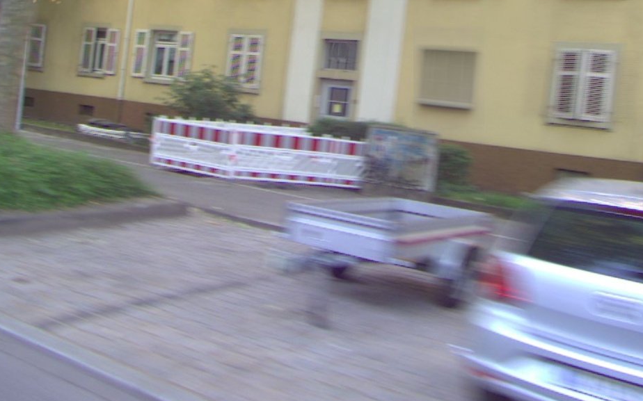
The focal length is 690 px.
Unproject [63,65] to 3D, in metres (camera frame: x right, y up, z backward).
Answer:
(-9.72, 4.89, -25.51)

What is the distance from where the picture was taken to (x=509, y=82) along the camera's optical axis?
1685 cm

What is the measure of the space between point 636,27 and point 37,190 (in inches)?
522

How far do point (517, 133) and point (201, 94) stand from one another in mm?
8111

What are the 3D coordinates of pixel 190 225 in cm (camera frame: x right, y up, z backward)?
(-178, -32, -935)

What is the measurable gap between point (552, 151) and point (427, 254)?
36.6ft

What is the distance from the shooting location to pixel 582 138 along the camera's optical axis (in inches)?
630

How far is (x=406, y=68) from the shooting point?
18.3 meters

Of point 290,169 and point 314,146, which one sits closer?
point 314,146

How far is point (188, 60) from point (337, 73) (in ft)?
18.7

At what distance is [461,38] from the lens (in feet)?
57.2

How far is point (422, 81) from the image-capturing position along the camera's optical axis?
18078 mm

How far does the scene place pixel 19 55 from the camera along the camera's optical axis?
353 inches

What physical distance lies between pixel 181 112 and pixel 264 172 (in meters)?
6.30

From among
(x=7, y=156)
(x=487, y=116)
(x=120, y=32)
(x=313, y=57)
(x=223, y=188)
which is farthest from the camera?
(x=120, y=32)

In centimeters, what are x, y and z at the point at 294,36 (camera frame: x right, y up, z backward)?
(-78, 466, -1996)

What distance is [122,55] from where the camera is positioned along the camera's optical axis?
2392cm

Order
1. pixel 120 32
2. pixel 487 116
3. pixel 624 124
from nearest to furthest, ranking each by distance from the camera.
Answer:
pixel 624 124 < pixel 487 116 < pixel 120 32

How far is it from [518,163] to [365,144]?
459cm

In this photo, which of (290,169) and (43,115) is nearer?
(290,169)

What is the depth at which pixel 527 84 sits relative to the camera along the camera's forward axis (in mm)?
16634

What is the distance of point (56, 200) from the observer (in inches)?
329

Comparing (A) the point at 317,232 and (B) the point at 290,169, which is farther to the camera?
(B) the point at 290,169
